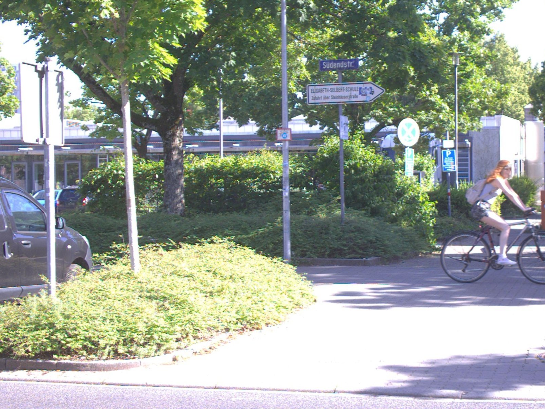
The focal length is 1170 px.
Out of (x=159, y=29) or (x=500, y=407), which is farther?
(x=159, y=29)

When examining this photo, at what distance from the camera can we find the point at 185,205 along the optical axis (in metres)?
22.1

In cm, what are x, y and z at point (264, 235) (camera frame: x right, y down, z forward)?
(-14, 51, 1973)

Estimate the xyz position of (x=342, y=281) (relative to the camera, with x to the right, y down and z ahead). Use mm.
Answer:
(1015, 1107, 16924)

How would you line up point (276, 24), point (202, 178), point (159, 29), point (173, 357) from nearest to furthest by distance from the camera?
1. point (173, 357)
2. point (159, 29)
3. point (276, 24)
4. point (202, 178)

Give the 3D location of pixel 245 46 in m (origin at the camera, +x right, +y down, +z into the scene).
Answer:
(-0.51, -2.91, 21.68)

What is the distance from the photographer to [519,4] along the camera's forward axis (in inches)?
1475

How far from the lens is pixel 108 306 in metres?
11.1

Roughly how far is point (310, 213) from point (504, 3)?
17601 millimetres

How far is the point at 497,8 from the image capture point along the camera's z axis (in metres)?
36.5

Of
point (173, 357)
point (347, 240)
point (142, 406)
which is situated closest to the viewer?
point (142, 406)

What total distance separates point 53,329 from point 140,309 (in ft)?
3.16

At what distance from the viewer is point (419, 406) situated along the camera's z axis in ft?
29.1

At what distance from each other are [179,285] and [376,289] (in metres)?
4.52

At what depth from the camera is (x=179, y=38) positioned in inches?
461

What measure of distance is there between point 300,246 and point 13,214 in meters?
6.98

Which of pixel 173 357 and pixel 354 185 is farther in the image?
pixel 354 185

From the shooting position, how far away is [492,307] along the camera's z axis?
1404 cm

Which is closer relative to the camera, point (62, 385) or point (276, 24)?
point (62, 385)

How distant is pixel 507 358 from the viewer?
10717mm

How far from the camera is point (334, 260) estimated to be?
62.7 ft

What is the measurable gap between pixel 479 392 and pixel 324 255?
33.0 feet

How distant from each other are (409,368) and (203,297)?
2.29 metres
